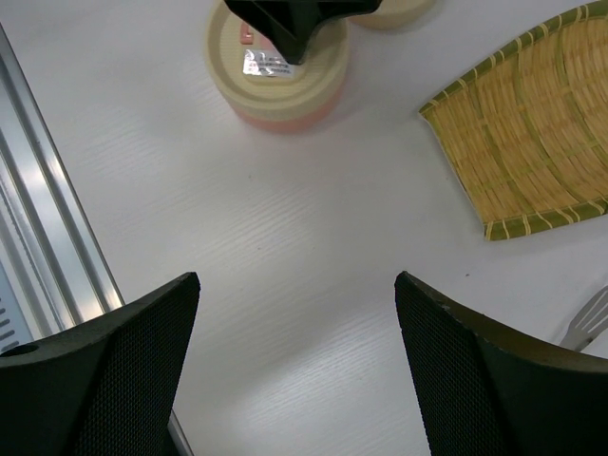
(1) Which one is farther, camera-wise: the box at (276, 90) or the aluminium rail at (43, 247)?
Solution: The aluminium rail
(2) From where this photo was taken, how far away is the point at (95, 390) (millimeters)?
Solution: 76mm
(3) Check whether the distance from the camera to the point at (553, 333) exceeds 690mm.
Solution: Nope
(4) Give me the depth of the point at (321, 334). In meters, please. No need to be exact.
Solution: 0.33m
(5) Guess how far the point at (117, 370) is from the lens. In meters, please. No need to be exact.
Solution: 0.09m
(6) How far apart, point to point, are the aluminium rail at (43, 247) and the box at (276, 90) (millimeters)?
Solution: 265mm
